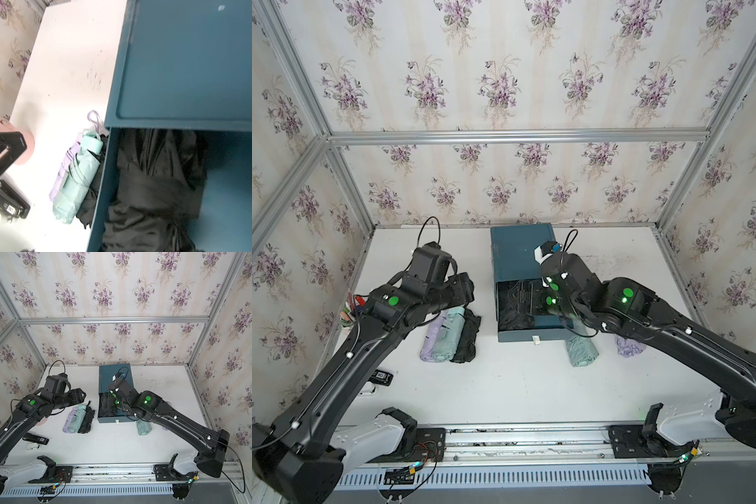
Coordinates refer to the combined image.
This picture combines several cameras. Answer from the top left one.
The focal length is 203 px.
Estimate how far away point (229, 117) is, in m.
0.138
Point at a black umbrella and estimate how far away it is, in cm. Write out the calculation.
Pixel: (149, 201)
Edges: (112, 202), (198, 215)
Size in pixels = √((198 − 112)² + (215 − 202)²) = 87 px
True size ≈ 8.5 cm
Depth = focal length × true size / size in pixels = 203 × 8.5 / 87 = 19.8 cm
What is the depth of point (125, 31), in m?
0.197
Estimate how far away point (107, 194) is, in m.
0.203
